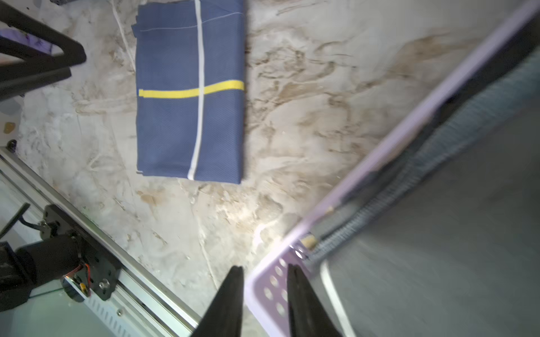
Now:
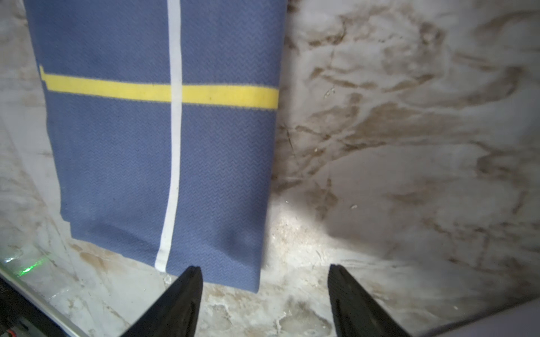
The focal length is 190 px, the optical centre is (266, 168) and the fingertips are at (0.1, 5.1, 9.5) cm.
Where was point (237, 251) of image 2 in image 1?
[229, 159]
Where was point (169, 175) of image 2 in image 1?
[197, 128]
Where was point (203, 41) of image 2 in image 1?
[213, 68]
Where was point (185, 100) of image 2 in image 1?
[205, 93]
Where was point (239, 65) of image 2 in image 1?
[227, 73]
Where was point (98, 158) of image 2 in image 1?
[163, 126]
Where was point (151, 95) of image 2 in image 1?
[190, 94]
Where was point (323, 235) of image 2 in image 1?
[271, 151]
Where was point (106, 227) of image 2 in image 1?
[163, 165]
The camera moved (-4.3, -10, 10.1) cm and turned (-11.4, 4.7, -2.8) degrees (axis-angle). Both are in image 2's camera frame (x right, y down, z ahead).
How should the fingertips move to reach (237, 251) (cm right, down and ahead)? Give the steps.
Match in image 1: (229, 159)
Lens distortion: small
Corrected for the turn = (229, 159) rotated by (11.4, -4.7, 2.8) degrees = (213, 117)
Parallax in y = 117 - 251 = -134 px
Pixels from centre = 117 - 168 = -51 px
Depth = (focal length * move down - pixels from centre * move ahead) / parallax = (190 * (-10) - (-51) * 10.1) / (-134) = (-1900 - (-515.1)) / (-134) = -1384.9 / (-134) = 10.3 cm
Right of the camera ≈ -1.6 cm
Down from the camera ≈ 4.3 cm
Offset = (right, down, depth) - fingertips = (-1.6, 4.3, 10.3) - (0.1, 5.1, 9.5) = (-1.7, -0.8, 0.8) cm
Between the fingers? maybe
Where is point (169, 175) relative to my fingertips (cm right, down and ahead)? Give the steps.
Match in image 1: (197, 128)
Lens distortion: small
Corrected for the turn = (197, 128) rotated by (11.4, -4.7, 2.8) degrees = (176, 80)
Parallax in y = 80 - 175 = -95 px
Pixels from centre = 80 - 168 = -88 px
Depth = (focal length * move down - pixels from centre * move ahead) / parallax = (190 * (-10) - (-88) * 10.1) / (-95) = (-1900 - (-888.8)) / (-95) = -1011.2 / (-95) = 10.6 cm
Right of the camera = (x - centre x) * depth / focal length = (169 - 266) * 10.6 / 190 = -5.4 cm
Down from the camera = (y - centre y) * depth / focal length = (175 - 168) * 10.6 / 190 = 0.4 cm
Offset = (right, down, depth) - fingertips = (-5.4, 0.4, 10.6) - (0.1, 5.1, 9.5) = (-5.5, -4.7, 1.1) cm
Between the fingers? no
